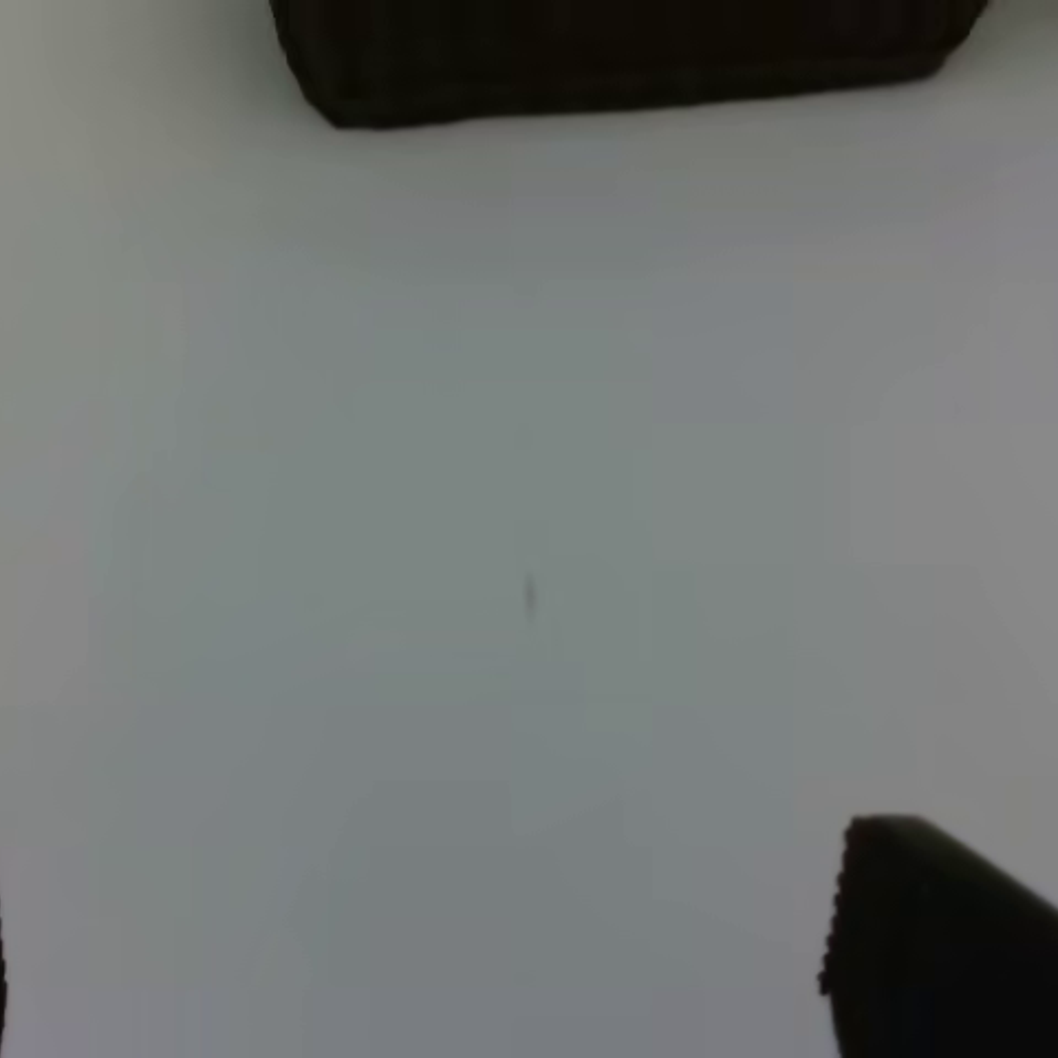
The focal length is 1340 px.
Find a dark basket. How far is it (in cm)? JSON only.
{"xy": [624, 54], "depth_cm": 45.7}
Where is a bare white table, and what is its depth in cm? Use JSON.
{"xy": [329, 554], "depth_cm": 37.8}
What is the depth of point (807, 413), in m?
0.402
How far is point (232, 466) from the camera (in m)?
0.394
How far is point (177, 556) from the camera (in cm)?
37.8
